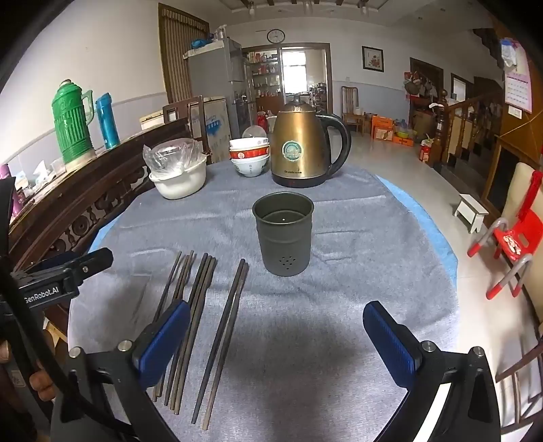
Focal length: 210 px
In the real scene, pixel (390, 145) and pixel (329, 89) are separated by 1.7 meters, point to point.
Between pixel (390, 145) and pixel (355, 132), the one closer to the camera is pixel (390, 145).
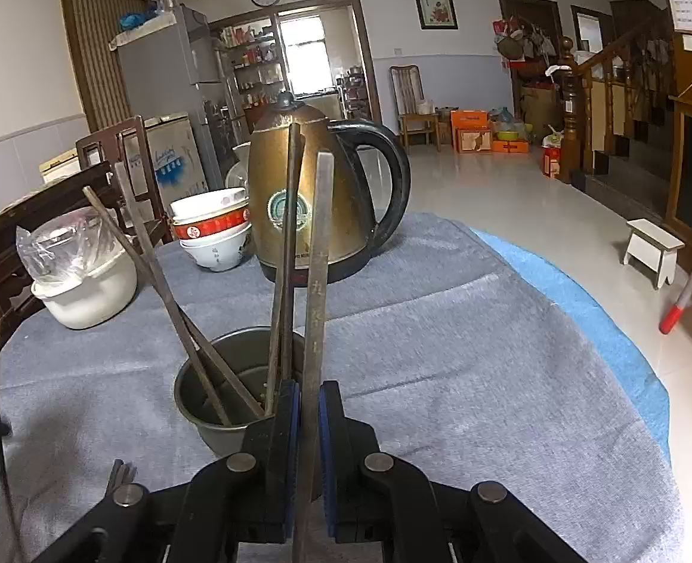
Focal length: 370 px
In the real scene, pixel (601, 200) and pixel (199, 560) are separated by 2.8 meters, point to point.
Between pixel (454, 46) and pixel (15, 196), the one closer to the camera is pixel (15, 196).
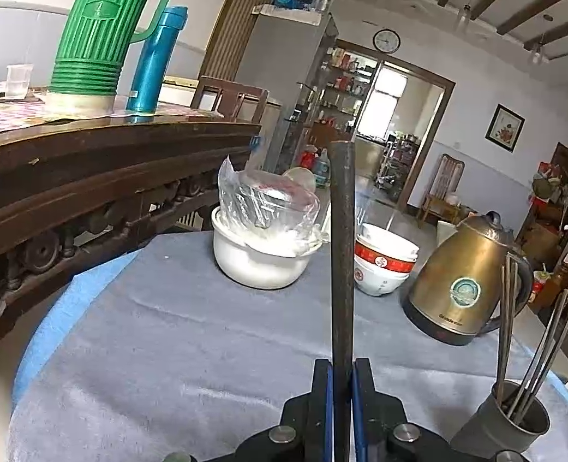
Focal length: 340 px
In the real scene, pixel (119, 151) and pixel (264, 1) are separated by 2.9 meters, point to point.
Between pixel (207, 6) and pixel (371, 306), the one closer to the camera is pixel (371, 306).
